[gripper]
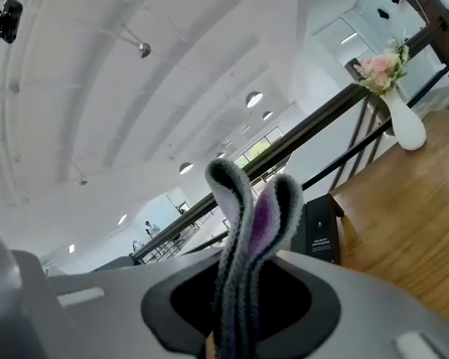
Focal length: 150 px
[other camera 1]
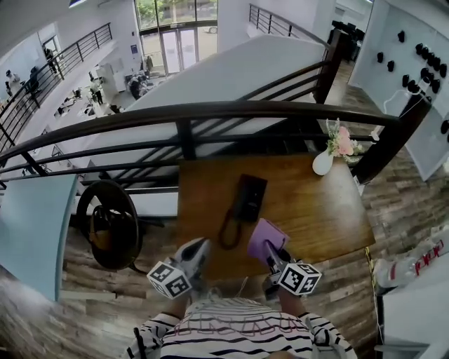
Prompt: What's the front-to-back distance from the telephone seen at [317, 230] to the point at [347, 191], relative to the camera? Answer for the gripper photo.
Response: 0.1 m.

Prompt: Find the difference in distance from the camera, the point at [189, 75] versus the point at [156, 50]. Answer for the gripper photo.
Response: 1.1 m.

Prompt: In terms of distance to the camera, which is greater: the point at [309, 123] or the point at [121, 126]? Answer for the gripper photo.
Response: The point at [121, 126].

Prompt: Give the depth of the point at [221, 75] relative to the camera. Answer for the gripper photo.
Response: 4.2 m.

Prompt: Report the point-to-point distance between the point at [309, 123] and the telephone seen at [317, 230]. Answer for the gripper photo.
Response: 0.5 m.

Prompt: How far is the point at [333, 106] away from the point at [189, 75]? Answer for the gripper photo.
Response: 4.4 m.

